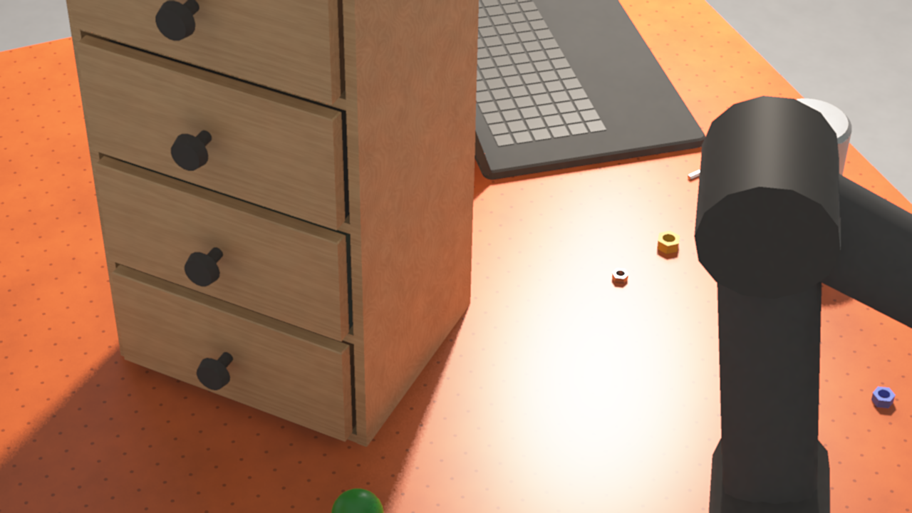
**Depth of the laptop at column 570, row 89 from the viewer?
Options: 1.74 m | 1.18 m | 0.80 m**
1.74 m

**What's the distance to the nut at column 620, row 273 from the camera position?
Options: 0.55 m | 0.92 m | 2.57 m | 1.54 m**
1.54 m

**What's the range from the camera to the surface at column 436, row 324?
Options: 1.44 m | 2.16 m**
1.44 m

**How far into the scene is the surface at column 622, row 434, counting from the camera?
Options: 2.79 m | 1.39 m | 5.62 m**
1.39 m

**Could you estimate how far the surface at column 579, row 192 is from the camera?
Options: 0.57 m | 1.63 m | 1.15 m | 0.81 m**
1.63 m

